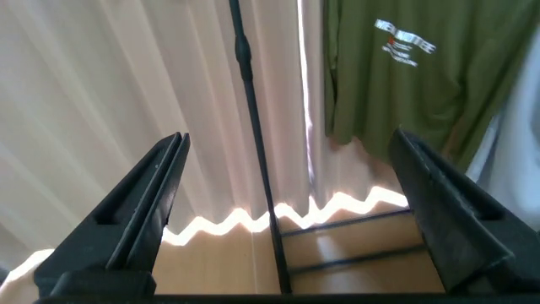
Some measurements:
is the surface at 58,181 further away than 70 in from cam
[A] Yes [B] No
B
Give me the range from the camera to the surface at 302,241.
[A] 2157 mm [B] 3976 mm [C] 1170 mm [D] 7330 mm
C
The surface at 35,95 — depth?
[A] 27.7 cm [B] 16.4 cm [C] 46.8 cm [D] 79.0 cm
D
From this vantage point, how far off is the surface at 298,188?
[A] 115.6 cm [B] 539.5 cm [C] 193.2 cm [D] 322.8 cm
A
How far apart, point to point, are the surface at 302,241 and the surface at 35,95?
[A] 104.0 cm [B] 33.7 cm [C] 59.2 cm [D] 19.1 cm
A
